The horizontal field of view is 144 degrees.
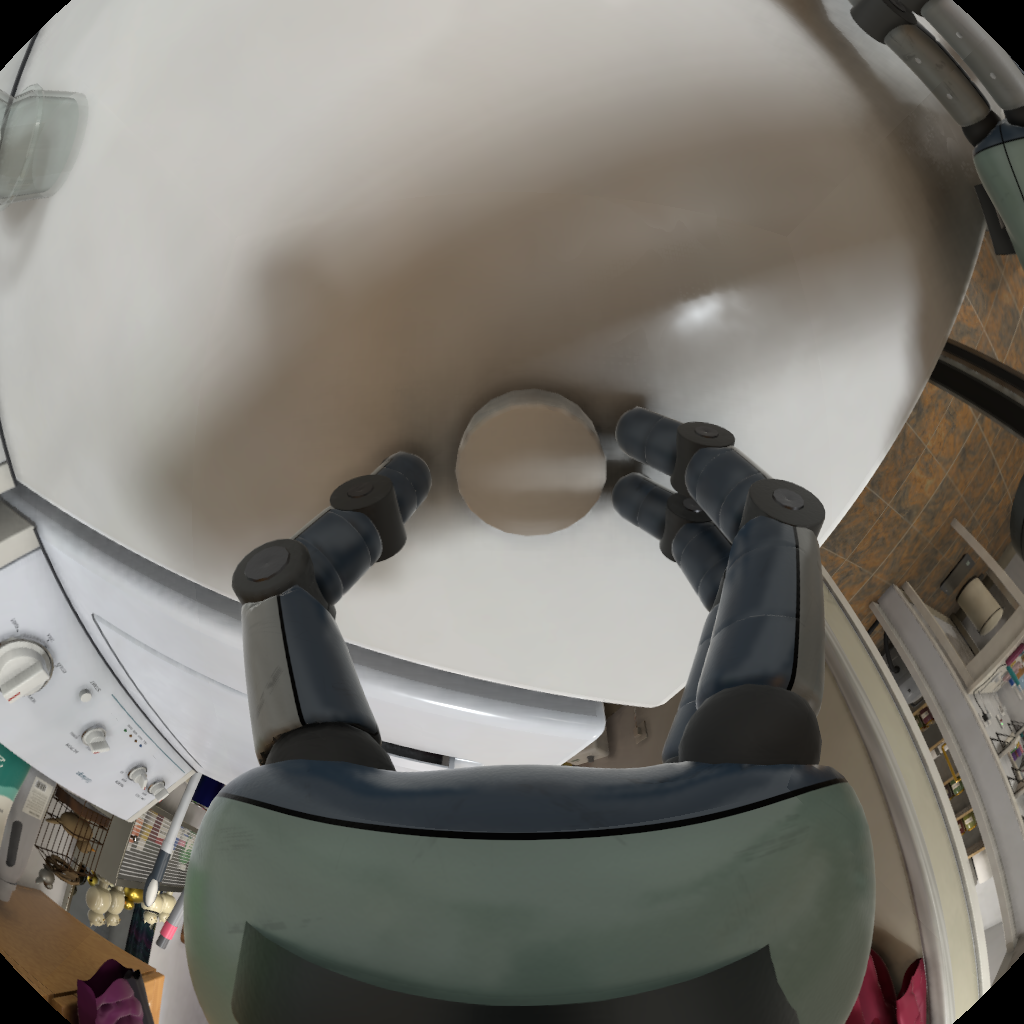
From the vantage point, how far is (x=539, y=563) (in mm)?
168

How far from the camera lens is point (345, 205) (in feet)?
0.299

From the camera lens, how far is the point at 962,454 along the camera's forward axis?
3.379 feet

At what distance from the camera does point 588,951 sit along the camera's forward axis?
15 mm

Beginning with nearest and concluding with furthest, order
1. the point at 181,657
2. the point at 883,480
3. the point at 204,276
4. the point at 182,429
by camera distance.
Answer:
the point at 204,276, the point at 182,429, the point at 181,657, the point at 883,480

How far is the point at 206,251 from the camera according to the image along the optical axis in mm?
93

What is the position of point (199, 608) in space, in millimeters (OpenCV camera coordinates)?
(-214, 66, 216)

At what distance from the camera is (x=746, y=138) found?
2.84 inches

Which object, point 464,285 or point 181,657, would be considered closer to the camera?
point 464,285

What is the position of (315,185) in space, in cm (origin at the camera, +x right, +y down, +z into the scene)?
(-6.0, -10.0, 8.6)

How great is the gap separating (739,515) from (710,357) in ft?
0.223

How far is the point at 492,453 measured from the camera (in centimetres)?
12.2

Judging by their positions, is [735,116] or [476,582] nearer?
[735,116]

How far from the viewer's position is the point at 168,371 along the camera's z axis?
11.7cm

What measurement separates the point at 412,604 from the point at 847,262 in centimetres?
23.2

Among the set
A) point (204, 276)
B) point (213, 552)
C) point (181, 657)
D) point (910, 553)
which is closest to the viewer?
point (204, 276)

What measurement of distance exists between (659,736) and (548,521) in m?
1.702

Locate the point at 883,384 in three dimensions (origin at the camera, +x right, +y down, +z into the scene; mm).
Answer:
(154, -53, 113)

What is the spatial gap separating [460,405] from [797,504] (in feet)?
0.335

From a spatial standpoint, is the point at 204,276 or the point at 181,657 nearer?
the point at 204,276

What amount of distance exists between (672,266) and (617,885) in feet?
0.446

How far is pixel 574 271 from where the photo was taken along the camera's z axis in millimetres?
104

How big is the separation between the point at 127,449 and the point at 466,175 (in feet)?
0.642
